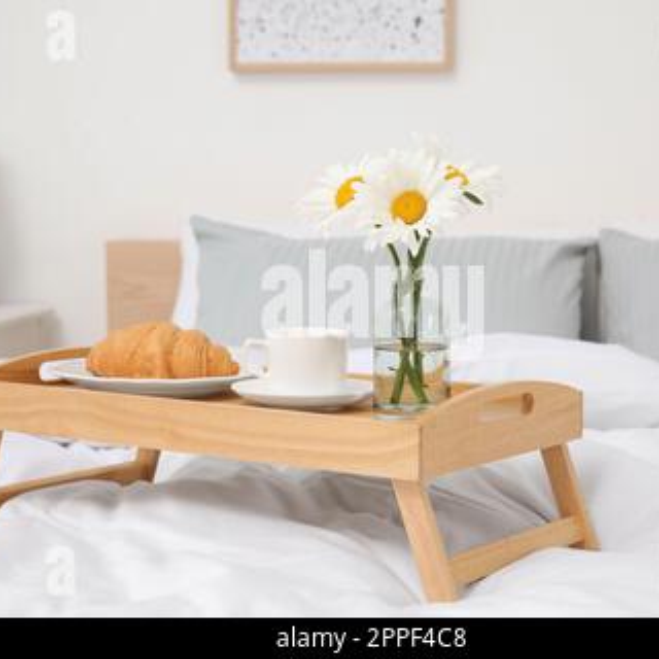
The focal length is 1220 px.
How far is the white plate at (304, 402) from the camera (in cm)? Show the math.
Opposite edges: (233, 392), (372, 393)
Physical size ≈ 15.0 cm
Size in the image = √((372 - 233)² + (393 - 392)²) = 139 px
Depth = focal length · physical size / size in the image = 1220 · 15.0 / 139 = 131.7 cm
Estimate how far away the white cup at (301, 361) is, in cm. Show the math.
Opposite edges: (245, 359), (346, 362)
Physical size ≈ 11.0 cm
Size in the image = √((346 - 245)² + (362 - 359)²) = 101 px
Depth = focal length · physical size / size in the image = 1220 · 11.0 / 101 = 132.9 cm
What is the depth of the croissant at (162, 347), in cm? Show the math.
Opposite edges: (86, 361), (237, 362)
Physical size ≈ 17.6 cm
Size in the image = √((237 - 86)² + (362 - 361)²) = 151 px
Depth = focal length · physical size / size in the image = 1220 · 17.6 / 151 = 142.2 cm
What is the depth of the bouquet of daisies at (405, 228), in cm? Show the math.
Opposite edges: (400, 149), (400, 412)
Physical size ≈ 27.8 cm
Size in the image = 412 - 149 = 263 px
Depth = focal length · physical size / size in the image = 1220 · 27.8 / 263 = 129.0 cm
